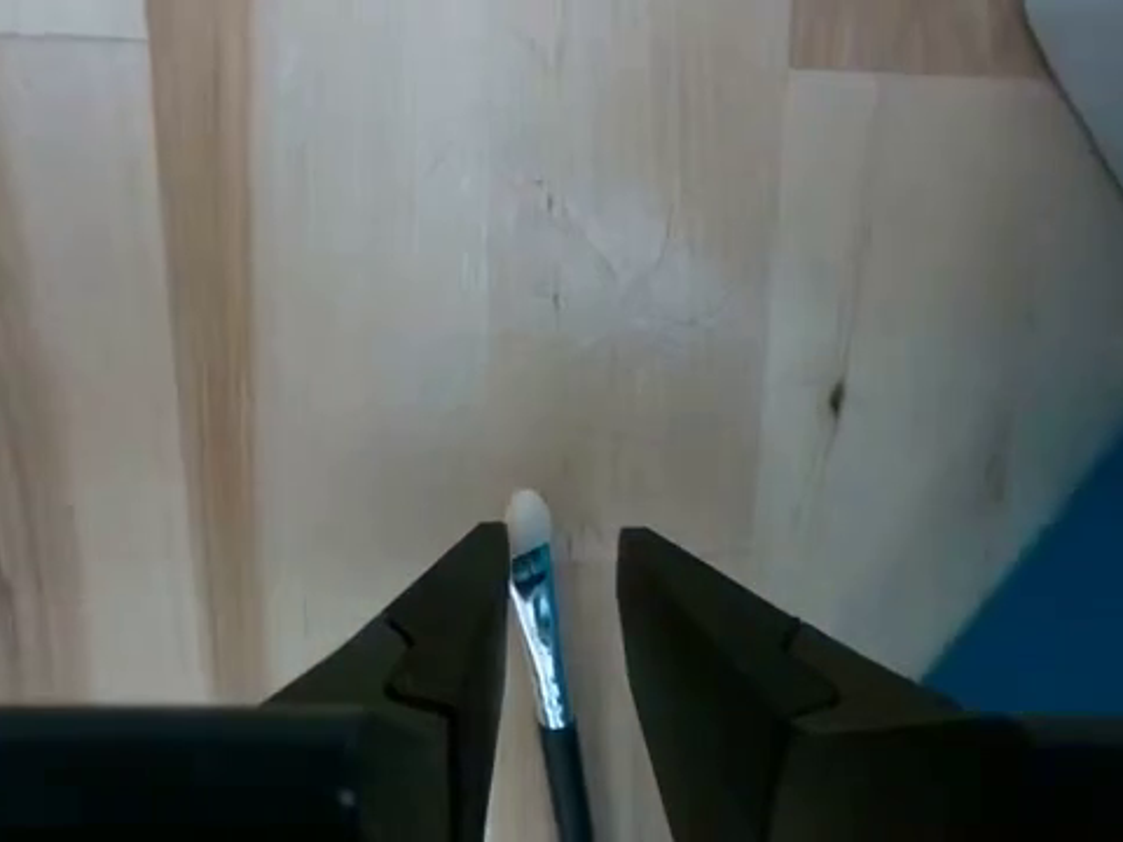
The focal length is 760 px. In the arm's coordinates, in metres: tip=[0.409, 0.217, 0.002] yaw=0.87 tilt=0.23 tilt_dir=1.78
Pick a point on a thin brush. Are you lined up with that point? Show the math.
Thin brush: pixel (541, 632)
Spot straight below the gripper: (555, 536)
Gap right in the picture ≈ -0.003 m
Gap up in the picture ≈ -0.015 m
Picture right, in the arm's axes = (cos(yaw), sin(yaw)) = (cos(0.87), sin(0.87)) = (0.645, 0.764)
Picture up, in the arm's axes = (-sin(yaw), cos(yaw)) = (-0.764, 0.645)
Move = gap right · picture right + gap up · picture up = -0.003 · (0.645, 0.764) + (-0.015) · (-0.764, 0.645) = (0.010, -0.012) m
Target = tip + move = (0.409, 0.217) + (0.010, -0.012) = (0.419, 0.205) m
Length of the move = √(0.010² + (-0.012)²) = 0.016 m
Lined up (within 0.02 m)? 0.016 < 0.02, so yes
